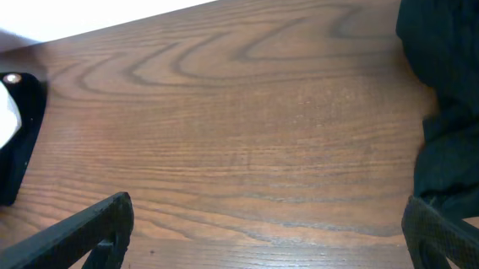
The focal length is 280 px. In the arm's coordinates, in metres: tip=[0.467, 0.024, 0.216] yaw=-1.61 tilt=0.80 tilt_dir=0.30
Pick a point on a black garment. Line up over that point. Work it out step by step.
Black garment: pixel (468, 27)
Where the gripper would land: (335, 208)
Offset right in the image ≈ 0.146 m
Offset up in the image ≈ 0.173 m
Image right, in the arm's axes = (cos(yaw), sin(yaw)) = (cos(-1.61), sin(-1.61)) = (-0.039, -0.999)
Image up, in the arm's axes = (-sin(yaw), cos(yaw)) = (0.999, -0.039)
Move = offset right × image right + offset up × image up = 0.146 × (-0.039, -0.999) + 0.173 × (0.999, -0.039) = (0.167, -0.153) m
Target = tip + move = (0.467, 0.024) + (0.167, -0.153) = (0.634, -0.129) m
Length of the move = √(0.167² + (-0.153)²) = 0.226 m
Lined up before moving (within 0.02 m)? 0.226 ≥ 0.02, so no
